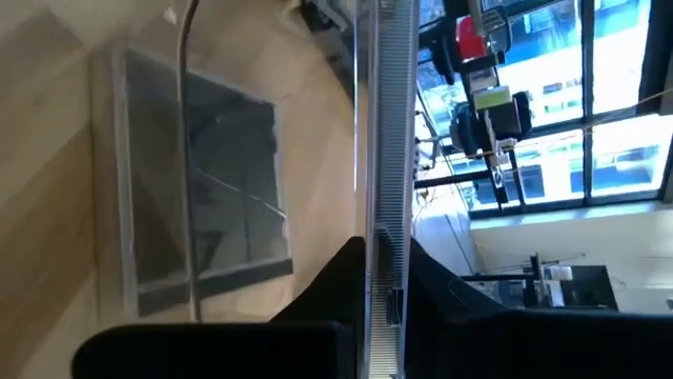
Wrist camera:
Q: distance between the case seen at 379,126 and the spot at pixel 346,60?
They're about 394 mm apart.

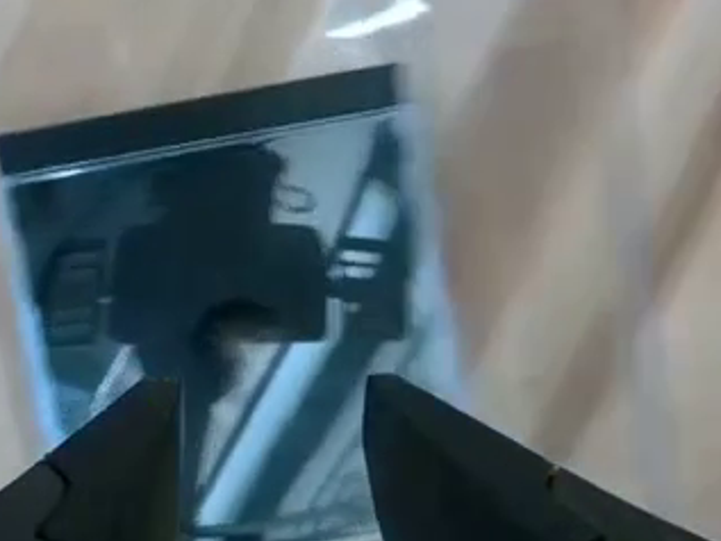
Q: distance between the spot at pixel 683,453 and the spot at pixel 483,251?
They're about 96 mm apart.

